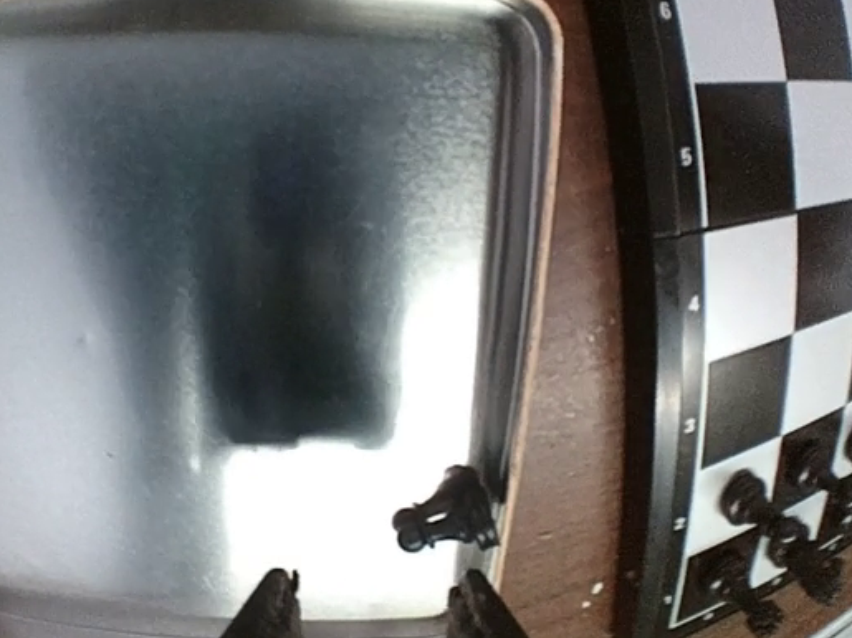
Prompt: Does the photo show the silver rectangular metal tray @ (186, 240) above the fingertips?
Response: Yes.

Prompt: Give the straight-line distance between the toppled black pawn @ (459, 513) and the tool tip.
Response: Approximately 3.7 cm.

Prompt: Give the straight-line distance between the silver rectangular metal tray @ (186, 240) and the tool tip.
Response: Approximately 8.0 cm.

